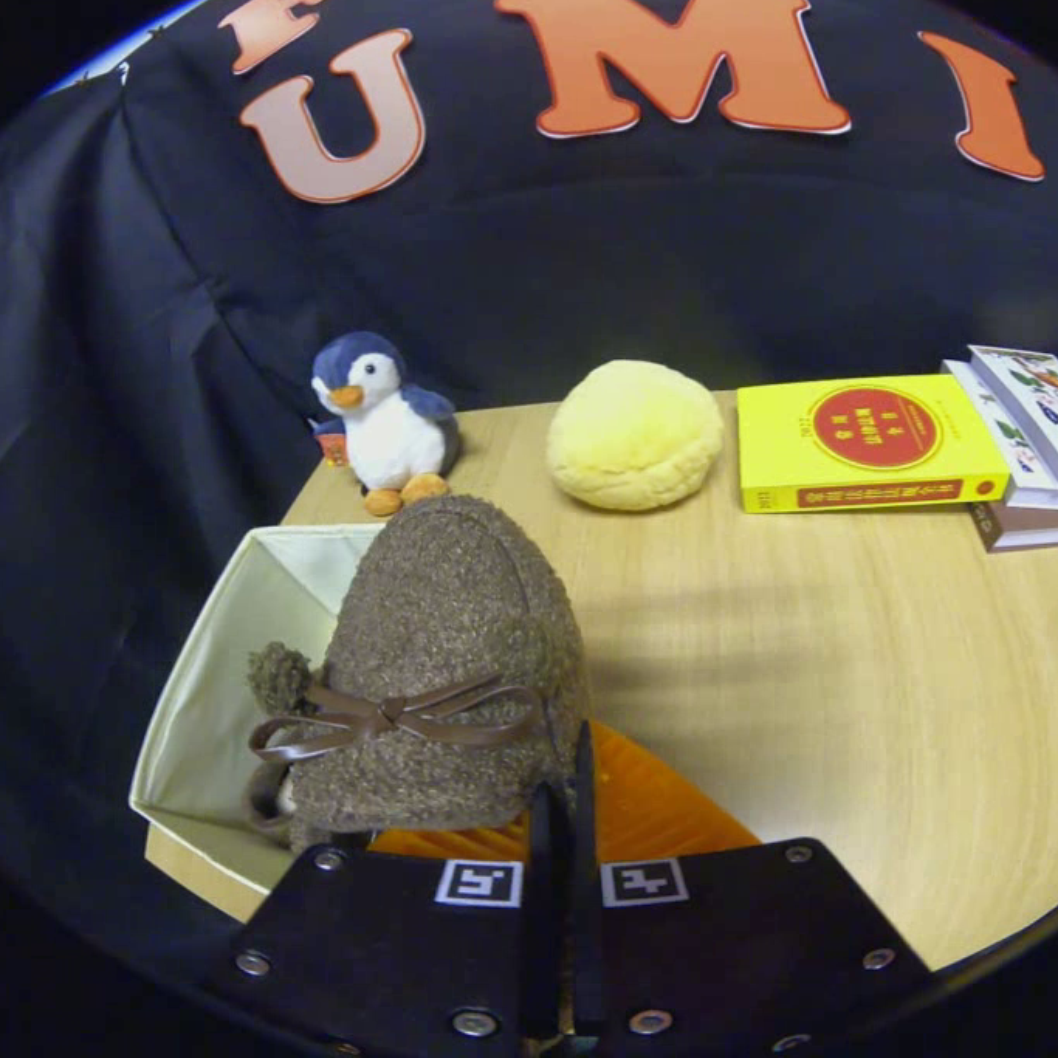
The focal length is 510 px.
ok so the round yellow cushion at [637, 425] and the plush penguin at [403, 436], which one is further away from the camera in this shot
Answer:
plush penguin
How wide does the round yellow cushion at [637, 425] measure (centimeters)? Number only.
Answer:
15.9
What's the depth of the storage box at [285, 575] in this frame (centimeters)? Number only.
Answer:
37.3
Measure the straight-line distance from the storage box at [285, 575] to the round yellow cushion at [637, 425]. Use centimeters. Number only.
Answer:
33.5
